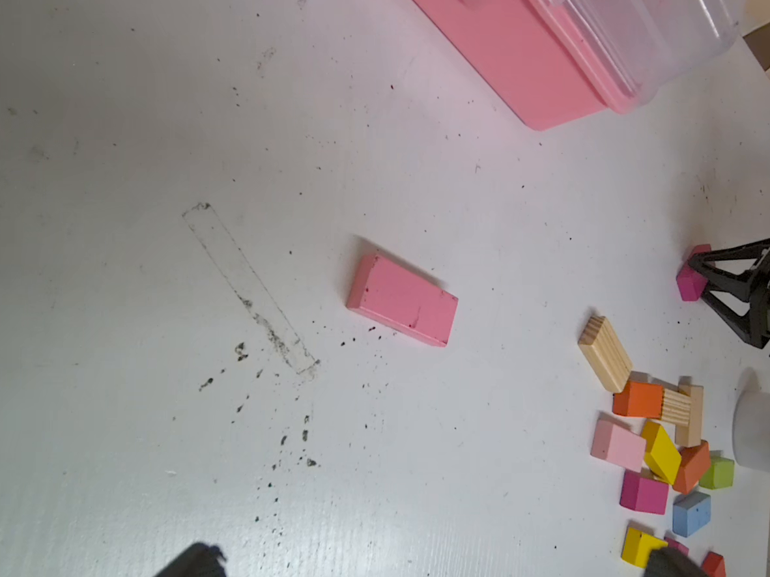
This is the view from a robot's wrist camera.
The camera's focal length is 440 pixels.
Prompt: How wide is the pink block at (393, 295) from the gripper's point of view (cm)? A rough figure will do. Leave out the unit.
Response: 3

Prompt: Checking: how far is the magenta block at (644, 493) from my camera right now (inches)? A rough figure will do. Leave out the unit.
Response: 15

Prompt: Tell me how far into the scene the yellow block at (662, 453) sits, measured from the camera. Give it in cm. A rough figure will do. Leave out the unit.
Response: 41

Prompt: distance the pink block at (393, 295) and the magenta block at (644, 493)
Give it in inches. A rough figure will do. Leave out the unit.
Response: 12

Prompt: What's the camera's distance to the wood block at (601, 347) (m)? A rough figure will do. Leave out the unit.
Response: 0.35

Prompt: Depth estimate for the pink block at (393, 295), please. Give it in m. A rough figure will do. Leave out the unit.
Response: 0.23

